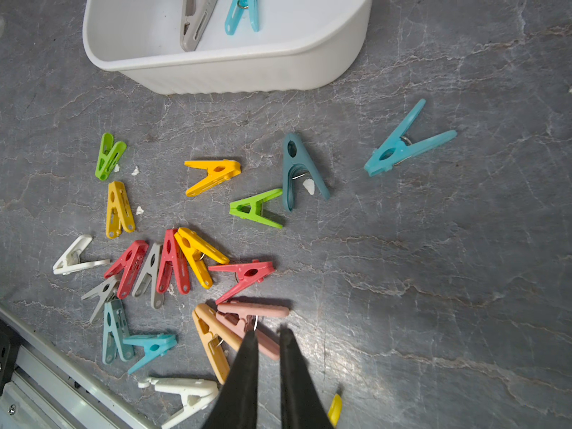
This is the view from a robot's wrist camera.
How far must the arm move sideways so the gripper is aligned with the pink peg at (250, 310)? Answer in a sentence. The lateral shift required before the jaws line up with the pink peg at (250, 310) is 11 mm left.
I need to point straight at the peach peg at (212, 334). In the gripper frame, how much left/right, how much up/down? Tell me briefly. Shift 41 mm left and 81 mm down.
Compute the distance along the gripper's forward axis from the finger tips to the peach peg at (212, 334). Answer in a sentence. Along the tool axis, the peach peg at (212, 334) sits beyond the tool tip by 66 mm.
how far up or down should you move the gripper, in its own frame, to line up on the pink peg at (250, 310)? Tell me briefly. Move the gripper 57 mm down.
